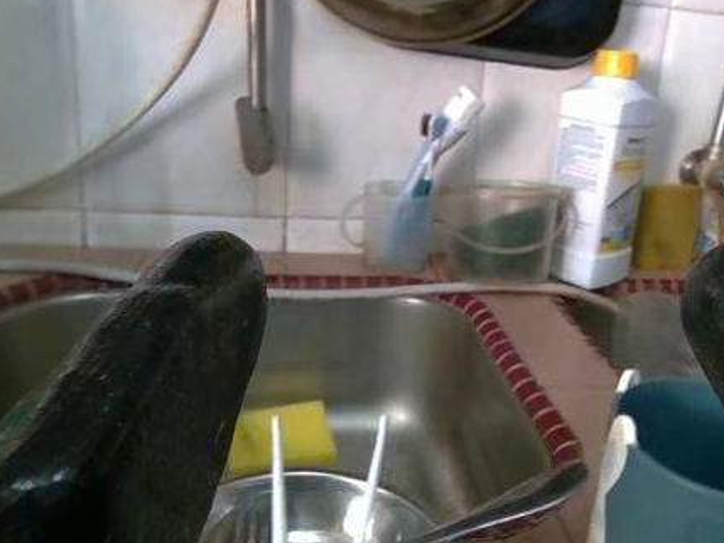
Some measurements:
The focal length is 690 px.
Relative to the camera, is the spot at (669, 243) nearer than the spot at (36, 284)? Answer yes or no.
No.
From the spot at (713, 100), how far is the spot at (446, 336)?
About 16.0 inches.
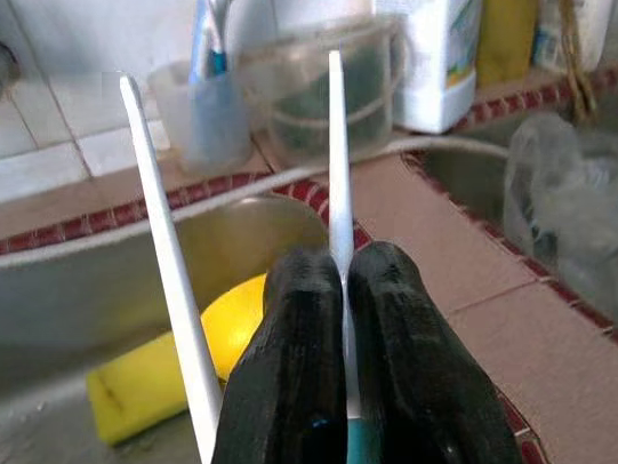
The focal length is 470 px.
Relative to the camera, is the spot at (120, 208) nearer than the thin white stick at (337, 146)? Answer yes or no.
No.
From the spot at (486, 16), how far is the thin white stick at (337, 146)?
About 15.4 inches.
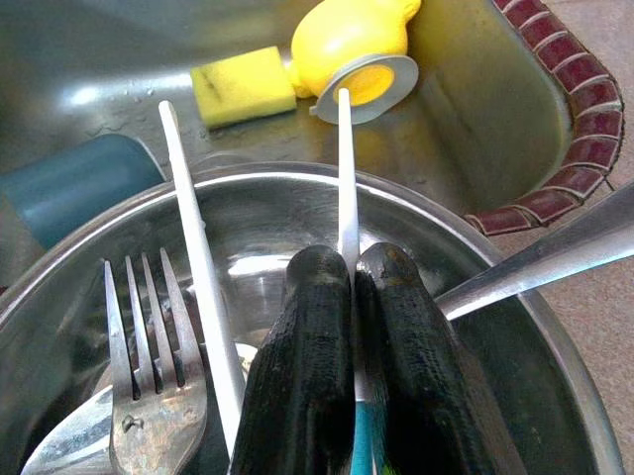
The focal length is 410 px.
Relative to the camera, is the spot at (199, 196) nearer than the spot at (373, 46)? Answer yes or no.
Yes.
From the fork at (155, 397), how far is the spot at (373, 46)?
About 12.0 inches.
